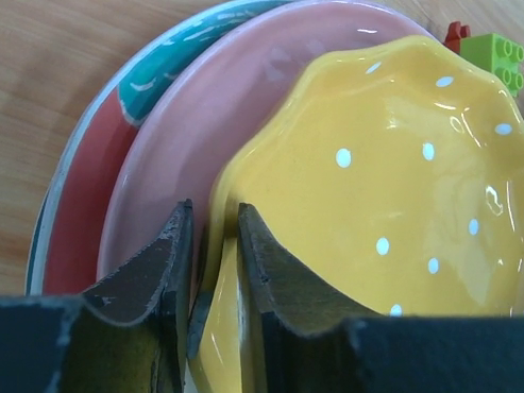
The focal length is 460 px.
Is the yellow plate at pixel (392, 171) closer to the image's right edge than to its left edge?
Yes

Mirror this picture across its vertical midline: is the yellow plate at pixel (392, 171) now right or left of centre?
Left

